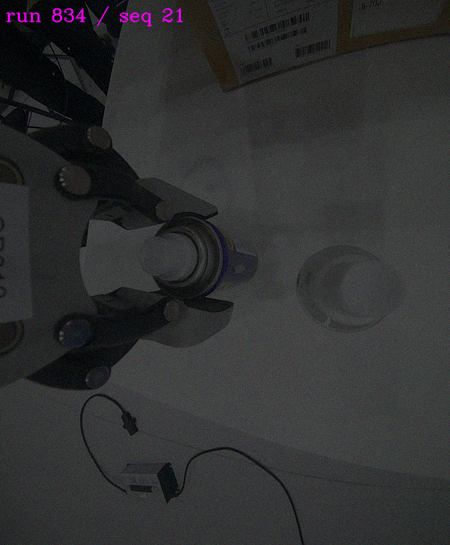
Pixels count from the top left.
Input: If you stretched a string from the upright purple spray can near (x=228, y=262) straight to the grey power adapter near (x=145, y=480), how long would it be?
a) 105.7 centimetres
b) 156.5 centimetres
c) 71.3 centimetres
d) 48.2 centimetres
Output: a) 105.7 centimetres
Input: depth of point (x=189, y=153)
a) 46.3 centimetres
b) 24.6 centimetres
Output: b) 24.6 centimetres
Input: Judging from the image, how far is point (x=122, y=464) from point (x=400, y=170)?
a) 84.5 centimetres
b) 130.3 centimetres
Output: b) 130.3 centimetres
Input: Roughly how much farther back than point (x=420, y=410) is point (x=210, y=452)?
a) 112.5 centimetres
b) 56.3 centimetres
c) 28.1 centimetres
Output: b) 56.3 centimetres
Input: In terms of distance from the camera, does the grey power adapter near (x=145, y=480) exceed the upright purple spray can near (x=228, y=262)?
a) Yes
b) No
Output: a) Yes
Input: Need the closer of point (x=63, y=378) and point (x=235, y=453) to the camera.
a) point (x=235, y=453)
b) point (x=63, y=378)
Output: b) point (x=63, y=378)
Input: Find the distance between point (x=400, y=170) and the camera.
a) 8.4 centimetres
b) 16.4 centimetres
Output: b) 16.4 centimetres
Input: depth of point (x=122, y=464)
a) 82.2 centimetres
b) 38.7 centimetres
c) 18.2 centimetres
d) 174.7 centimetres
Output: a) 82.2 centimetres
